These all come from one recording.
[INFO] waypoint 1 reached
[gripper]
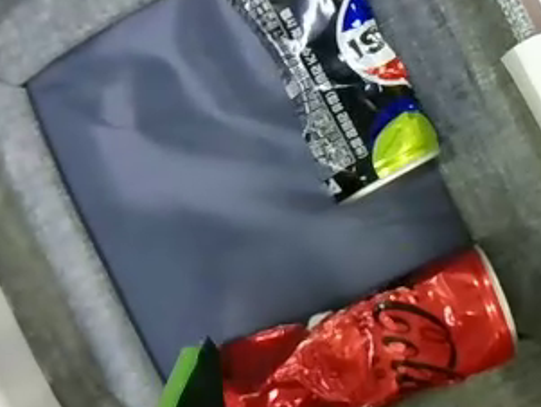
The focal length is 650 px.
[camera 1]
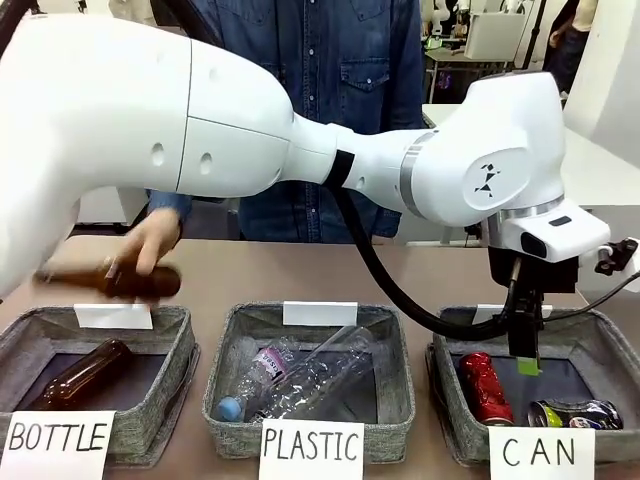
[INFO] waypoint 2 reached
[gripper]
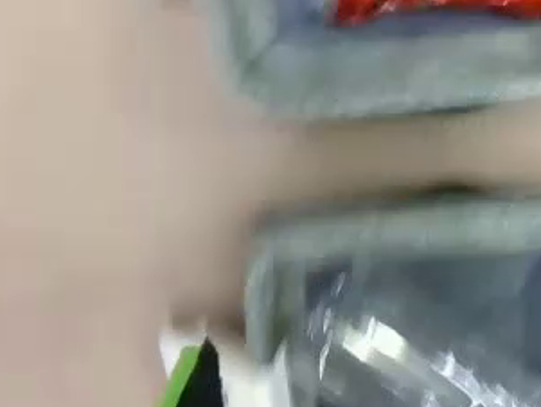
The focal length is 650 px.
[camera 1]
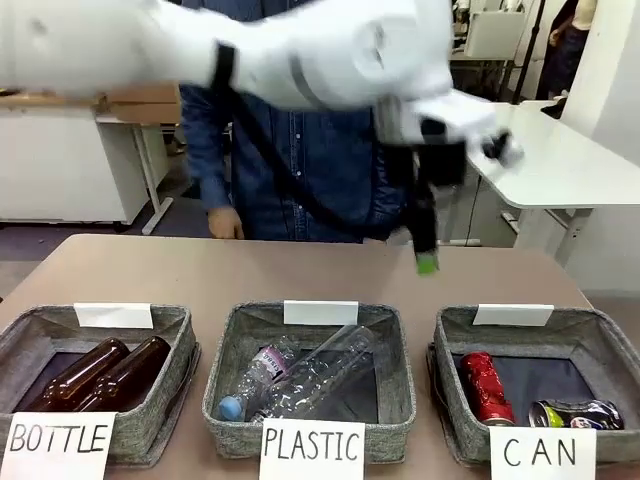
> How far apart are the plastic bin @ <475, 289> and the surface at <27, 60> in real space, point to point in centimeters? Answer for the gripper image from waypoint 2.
approx. 31.5 centimetres
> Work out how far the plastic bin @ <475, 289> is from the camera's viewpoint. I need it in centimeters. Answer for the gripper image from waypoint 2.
approx. 38.6 centimetres
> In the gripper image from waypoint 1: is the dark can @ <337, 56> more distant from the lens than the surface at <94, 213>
no
